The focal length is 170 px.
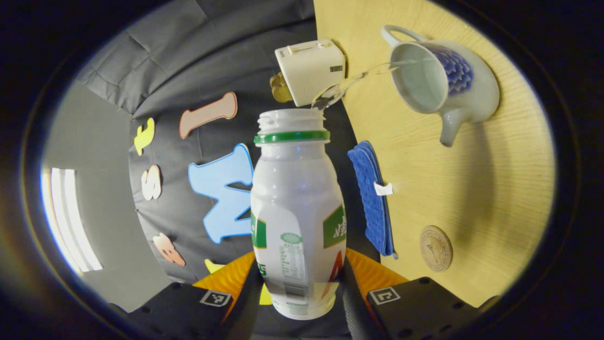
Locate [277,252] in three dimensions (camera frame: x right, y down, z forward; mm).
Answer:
(-13, 51, 82)

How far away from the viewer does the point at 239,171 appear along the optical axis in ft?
1.921

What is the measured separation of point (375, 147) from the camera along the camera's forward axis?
40.3cm

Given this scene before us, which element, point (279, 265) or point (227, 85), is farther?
point (227, 85)

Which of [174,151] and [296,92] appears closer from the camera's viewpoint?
[296,92]

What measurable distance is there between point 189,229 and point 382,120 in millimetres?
881

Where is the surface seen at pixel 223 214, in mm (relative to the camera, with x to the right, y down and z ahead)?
(-308, 197, 600)

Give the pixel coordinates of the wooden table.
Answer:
(468, 184)

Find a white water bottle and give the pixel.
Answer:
(297,205)

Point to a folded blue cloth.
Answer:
(374, 194)

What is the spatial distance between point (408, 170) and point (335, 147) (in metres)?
0.323

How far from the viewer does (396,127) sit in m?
0.270

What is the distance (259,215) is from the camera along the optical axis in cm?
8.1

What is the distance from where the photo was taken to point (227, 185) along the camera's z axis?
0.596 meters

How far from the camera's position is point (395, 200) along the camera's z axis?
349 millimetres

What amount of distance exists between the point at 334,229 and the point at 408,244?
337 millimetres

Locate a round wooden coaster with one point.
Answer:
(435, 248)

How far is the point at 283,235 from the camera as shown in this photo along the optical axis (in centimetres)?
7.9

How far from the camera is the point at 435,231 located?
0.189 meters

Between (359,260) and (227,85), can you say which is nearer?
(359,260)

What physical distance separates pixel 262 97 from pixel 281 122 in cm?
59.3

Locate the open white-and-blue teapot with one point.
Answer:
[455,85]
